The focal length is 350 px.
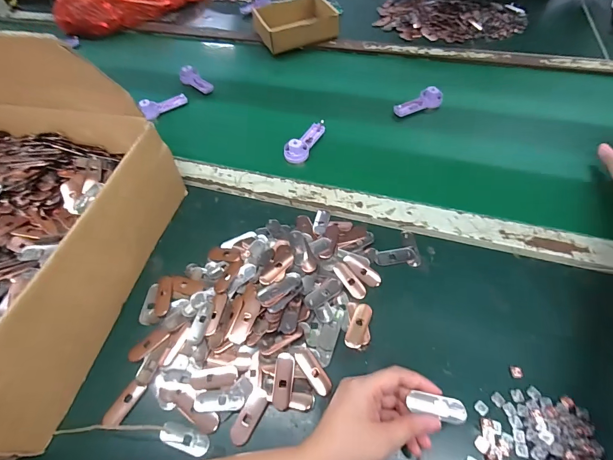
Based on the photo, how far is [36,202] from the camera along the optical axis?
0.429m

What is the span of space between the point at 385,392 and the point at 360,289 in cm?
12.7

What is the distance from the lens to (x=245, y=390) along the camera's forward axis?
0.368 meters

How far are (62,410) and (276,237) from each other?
0.282 meters

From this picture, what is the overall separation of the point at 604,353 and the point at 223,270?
1.392 ft

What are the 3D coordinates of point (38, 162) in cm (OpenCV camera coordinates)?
(-35.6, -9.1, 45.6)

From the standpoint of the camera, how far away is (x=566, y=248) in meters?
0.427

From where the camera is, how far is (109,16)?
2.661ft

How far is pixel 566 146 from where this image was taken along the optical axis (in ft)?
1.740

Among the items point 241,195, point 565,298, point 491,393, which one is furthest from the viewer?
point 241,195

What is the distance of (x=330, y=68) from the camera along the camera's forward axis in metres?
0.725

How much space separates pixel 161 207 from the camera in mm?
463

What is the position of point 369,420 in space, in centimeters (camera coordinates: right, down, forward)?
(5.3, 15.7, 30.3)

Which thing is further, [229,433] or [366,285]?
[366,285]

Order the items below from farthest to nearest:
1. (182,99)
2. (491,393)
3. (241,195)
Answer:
(182,99), (241,195), (491,393)

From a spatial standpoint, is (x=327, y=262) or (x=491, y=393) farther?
(x=327, y=262)

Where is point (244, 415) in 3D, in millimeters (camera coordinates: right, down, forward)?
(-61, 182, 358)

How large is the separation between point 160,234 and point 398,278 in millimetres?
322

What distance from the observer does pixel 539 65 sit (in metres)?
0.654

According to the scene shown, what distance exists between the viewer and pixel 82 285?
0.349m

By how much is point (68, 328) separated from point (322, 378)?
25.2cm

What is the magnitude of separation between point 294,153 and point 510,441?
0.431m
